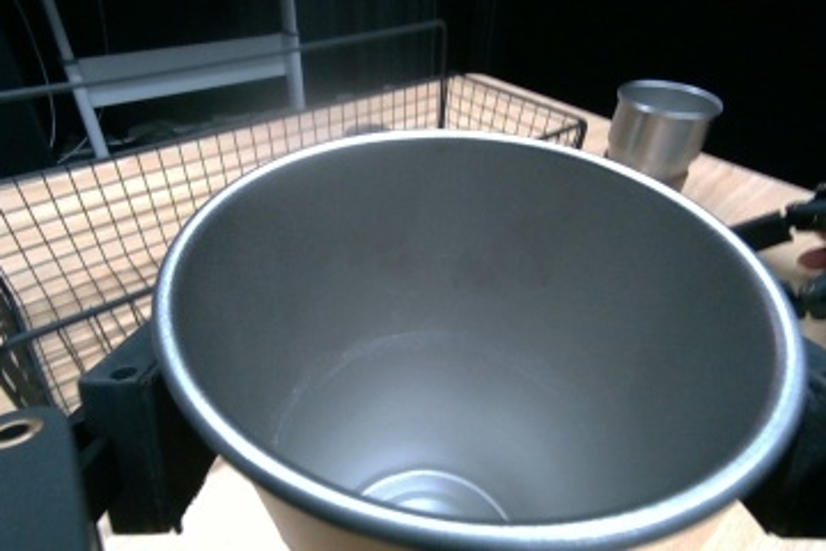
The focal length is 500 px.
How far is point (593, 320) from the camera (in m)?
0.10
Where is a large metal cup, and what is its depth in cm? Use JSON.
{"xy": [478, 345], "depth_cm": 11.8}
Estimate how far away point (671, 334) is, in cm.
7.9
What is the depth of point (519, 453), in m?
0.12
